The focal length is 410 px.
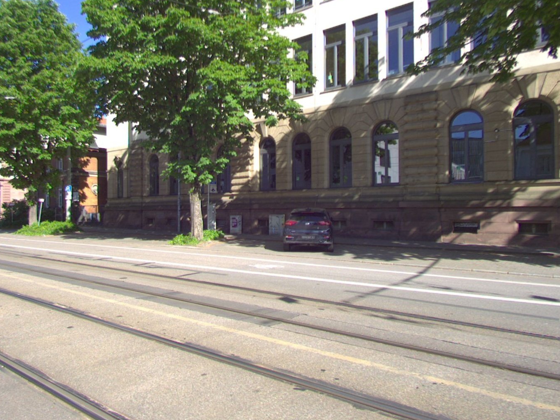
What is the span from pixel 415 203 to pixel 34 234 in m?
22.9

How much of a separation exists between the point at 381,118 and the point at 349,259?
884 cm

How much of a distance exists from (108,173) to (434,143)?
83.5 ft

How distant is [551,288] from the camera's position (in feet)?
27.4

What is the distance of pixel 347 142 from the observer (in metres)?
20.8

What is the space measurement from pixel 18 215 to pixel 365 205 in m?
29.6

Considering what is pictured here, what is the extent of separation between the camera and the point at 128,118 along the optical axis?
20.2 meters

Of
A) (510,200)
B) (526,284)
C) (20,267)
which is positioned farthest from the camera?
(510,200)

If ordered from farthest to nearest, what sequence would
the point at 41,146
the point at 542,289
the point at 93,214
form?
the point at 93,214 → the point at 41,146 → the point at 542,289

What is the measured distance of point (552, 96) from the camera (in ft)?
52.4

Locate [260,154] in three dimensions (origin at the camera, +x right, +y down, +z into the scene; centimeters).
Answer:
(-115, -310, 2381)

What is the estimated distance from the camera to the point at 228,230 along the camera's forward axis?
24101 mm

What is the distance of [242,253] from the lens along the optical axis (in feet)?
48.3

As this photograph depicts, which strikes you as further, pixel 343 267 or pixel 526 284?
pixel 343 267

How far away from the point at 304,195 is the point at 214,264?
11.2m

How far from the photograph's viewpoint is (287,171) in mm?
22327

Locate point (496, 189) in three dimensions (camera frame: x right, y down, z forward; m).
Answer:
(8.29, -0.77, 16.97)

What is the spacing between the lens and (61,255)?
44.0ft

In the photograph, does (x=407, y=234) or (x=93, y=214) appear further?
(x=93, y=214)

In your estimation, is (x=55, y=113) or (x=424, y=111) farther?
(x=55, y=113)

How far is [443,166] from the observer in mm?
18000

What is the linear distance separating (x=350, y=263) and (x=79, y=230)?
78.9 ft

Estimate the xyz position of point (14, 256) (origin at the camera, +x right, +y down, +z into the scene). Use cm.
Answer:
(-874, 150, 1283)
